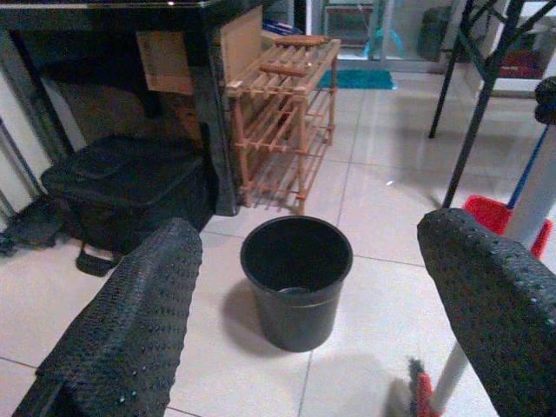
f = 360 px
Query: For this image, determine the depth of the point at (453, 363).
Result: ~20.7 inches
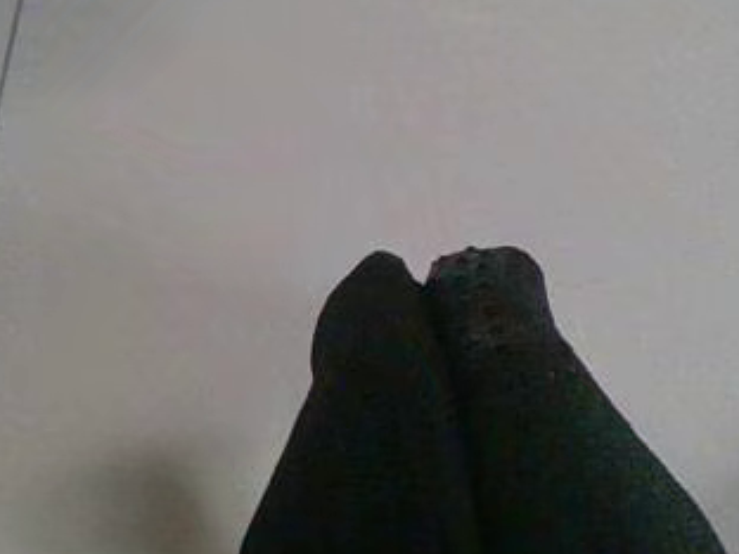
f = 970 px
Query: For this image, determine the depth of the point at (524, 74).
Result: ~25.5 inches
